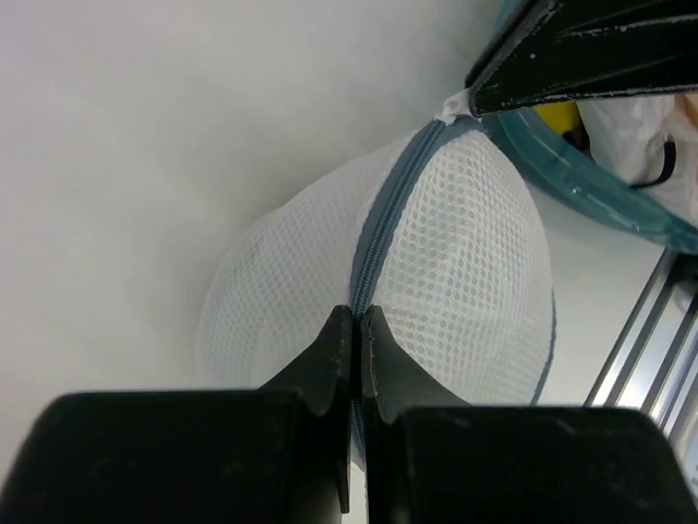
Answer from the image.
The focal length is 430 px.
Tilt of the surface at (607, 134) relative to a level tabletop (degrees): 80
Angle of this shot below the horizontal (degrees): 76
